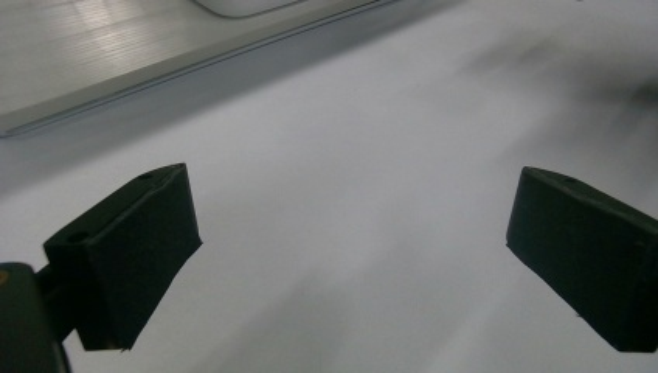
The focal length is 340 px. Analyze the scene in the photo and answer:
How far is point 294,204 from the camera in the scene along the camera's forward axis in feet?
0.562

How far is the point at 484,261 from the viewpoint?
0.157m

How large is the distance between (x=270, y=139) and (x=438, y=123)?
10.8 centimetres

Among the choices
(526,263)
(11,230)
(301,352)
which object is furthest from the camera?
(11,230)

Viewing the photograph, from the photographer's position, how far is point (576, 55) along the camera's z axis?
287 mm

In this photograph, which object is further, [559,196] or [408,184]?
[408,184]

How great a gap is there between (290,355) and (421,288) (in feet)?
0.201

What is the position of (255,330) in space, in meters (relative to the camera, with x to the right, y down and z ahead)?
(-0.029, 0.056, 0.131)

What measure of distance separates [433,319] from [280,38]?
0.232 meters

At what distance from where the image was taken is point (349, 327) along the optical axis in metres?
0.135

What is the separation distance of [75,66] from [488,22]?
33.6 centimetres

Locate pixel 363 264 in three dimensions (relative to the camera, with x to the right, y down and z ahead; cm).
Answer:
(1.6, 3.5, 15.2)

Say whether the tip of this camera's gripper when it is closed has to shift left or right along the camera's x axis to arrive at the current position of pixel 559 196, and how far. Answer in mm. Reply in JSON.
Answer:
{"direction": "right", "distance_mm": 45}

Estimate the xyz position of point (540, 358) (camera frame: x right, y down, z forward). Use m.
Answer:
(0.083, 0.068, 0.132)

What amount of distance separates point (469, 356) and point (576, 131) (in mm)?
178

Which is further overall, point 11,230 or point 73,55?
point 73,55

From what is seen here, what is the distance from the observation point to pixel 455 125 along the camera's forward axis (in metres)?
0.219

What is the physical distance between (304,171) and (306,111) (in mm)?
52

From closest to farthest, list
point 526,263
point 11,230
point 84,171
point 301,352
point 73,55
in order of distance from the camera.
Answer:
point 526,263, point 301,352, point 11,230, point 84,171, point 73,55

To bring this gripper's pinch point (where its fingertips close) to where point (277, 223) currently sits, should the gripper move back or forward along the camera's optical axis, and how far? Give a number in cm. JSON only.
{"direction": "forward", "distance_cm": 5.2}

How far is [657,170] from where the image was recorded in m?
0.206

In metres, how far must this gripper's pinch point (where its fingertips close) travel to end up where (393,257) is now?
0.057

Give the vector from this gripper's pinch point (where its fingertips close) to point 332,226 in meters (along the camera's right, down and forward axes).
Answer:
(-0.008, 0.017, 0.053)

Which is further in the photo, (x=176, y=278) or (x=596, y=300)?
(x=176, y=278)

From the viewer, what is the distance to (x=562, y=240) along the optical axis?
0.258ft

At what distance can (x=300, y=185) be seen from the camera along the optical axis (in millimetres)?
179

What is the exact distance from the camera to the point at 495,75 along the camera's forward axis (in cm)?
25.8
